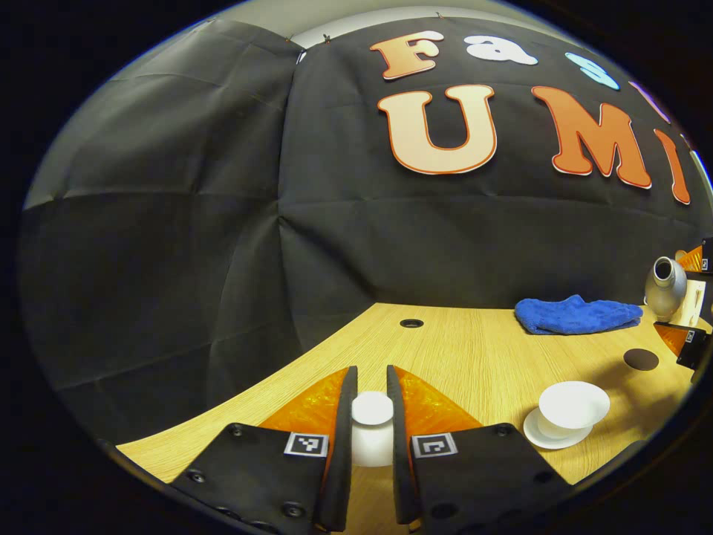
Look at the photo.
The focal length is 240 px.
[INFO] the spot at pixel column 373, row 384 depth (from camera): 30.1cm
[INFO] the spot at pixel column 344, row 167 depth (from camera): 61.9cm
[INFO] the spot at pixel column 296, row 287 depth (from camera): 72.0cm
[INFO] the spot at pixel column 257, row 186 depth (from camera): 57.0cm
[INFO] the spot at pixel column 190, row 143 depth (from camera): 35.3cm
